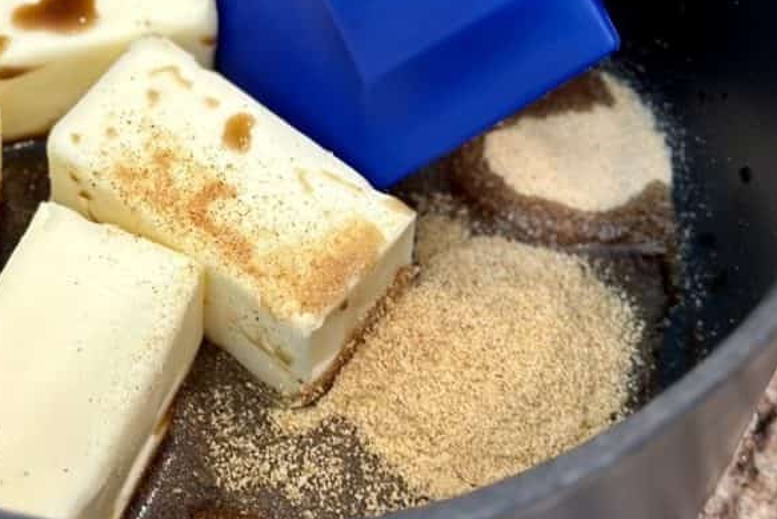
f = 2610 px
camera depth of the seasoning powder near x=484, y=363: 18.8 inches
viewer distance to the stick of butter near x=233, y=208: 18.7 inches
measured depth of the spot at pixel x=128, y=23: 20.0 inches
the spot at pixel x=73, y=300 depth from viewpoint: 18.1 inches
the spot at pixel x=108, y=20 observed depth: 20.0 inches
